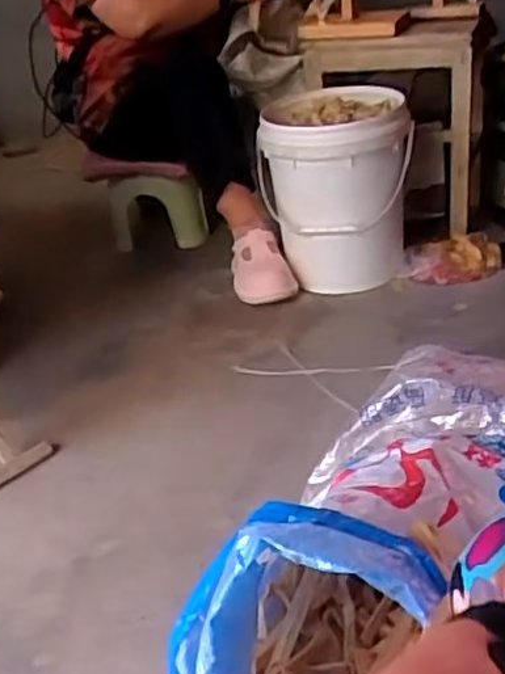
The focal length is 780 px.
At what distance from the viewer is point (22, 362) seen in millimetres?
1554

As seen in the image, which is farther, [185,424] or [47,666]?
[185,424]

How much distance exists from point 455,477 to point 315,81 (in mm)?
1186

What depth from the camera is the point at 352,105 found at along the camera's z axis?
1.56m

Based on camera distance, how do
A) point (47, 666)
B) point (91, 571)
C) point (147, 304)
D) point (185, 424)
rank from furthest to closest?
1. point (147, 304)
2. point (185, 424)
3. point (91, 571)
4. point (47, 666)

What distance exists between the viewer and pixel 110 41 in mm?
1648

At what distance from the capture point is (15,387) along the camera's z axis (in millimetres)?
1447

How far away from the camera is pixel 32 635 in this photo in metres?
0.95

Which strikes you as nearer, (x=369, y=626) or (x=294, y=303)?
(x=369, y=626)

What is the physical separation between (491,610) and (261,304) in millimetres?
1289

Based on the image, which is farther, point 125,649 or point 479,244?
point 479,244

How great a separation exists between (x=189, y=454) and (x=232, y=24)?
98.8 centimetres

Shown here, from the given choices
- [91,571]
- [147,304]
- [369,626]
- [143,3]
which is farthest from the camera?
[147,304]

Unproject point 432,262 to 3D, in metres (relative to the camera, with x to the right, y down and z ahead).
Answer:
(0.373, -0.153, 1.615)

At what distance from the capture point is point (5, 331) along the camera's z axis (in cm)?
162.6

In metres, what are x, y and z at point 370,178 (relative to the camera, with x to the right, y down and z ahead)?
(0.225, -0.300, 1.501)

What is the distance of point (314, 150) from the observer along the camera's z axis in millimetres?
1474

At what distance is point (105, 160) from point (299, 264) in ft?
1.75

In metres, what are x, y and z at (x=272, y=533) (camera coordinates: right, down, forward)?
(0.014, 0.140, 0.544)

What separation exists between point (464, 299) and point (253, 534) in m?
1.09

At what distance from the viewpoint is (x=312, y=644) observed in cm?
83.2

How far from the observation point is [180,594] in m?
0.97

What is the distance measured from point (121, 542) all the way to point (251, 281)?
70.2 cm
